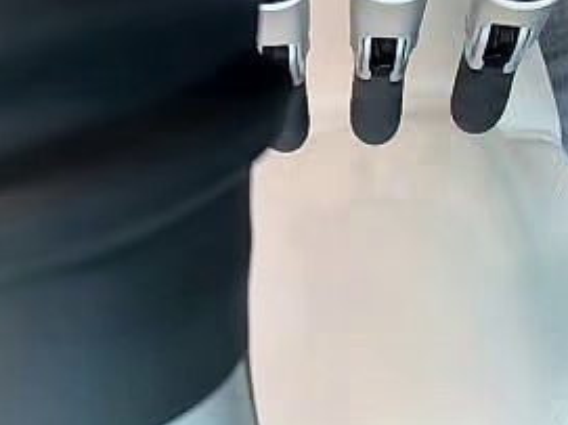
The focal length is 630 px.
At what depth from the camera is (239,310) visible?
0.075 meters

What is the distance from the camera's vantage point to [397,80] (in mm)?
168

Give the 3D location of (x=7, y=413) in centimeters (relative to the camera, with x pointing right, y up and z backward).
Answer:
(-2.8, -2.1, -6.9)

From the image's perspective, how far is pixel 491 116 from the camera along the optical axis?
0.166 meters

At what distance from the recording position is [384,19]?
0.145 m

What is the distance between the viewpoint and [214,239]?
0.222 ft

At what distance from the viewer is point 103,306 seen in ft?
0.207

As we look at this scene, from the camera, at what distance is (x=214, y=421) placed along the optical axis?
0.246ft

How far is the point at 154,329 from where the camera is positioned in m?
0.066

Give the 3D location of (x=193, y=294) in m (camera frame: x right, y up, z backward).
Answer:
(-0.009, -0.009, -0.068)

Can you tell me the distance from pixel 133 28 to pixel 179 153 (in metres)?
0.012

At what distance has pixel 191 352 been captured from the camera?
0.230 ft

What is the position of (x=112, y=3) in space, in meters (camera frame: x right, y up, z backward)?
(-0.013, 0.017, -0.051)
